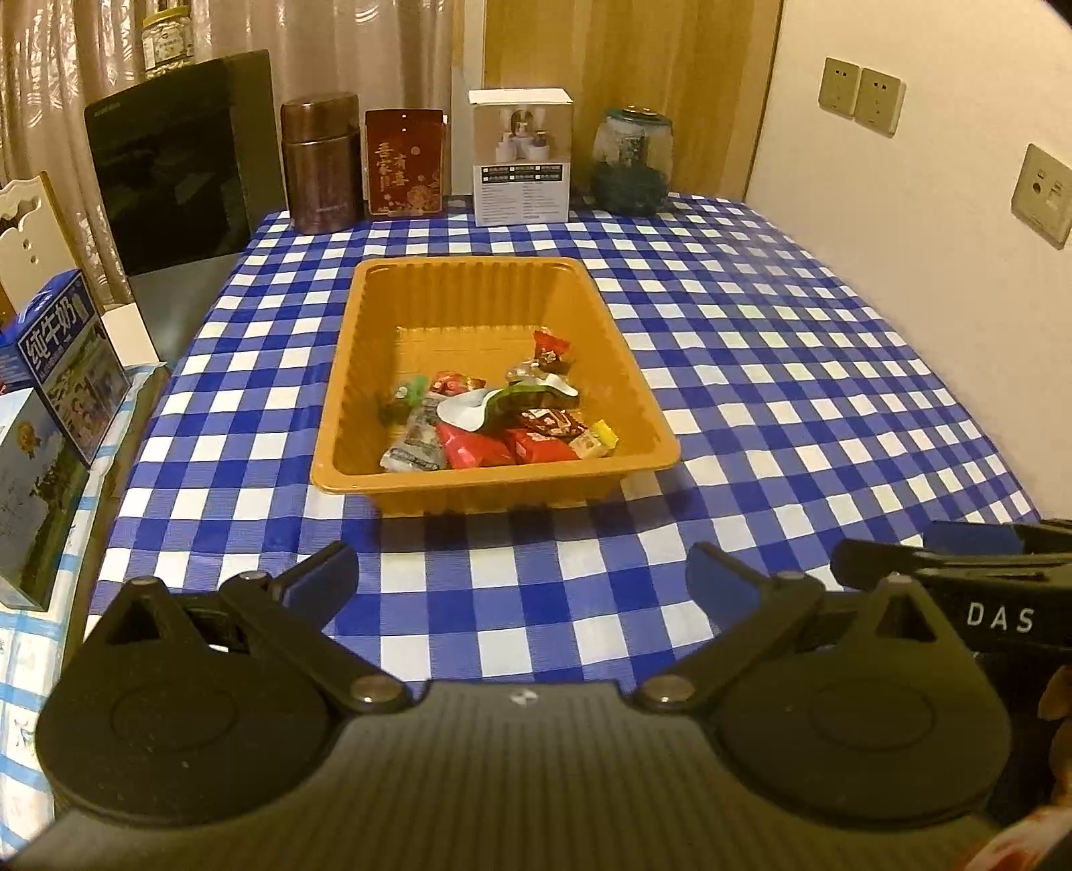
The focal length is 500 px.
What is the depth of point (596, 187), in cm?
69.5
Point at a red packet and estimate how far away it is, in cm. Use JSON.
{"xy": [403, 137], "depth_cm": 57.5}
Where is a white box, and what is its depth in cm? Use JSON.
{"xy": [522, 128], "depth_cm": 56.4}
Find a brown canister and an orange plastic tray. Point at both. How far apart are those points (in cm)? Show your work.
Brown canister: at (321, 125), depth ≈ 53.2 cm
Orange plastic tray: at (419, 315), depth ≈ 46.2 cm
Difference across the image ≈ 33.1 cm
Depth difference = 53.2 − 46.2 = 7.0 cm
Total distance = √(difference across the image² + depth difference²) = √(33.1² + 7.0²) = 33.8 cm
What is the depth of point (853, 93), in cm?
48.6
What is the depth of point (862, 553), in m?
0.15
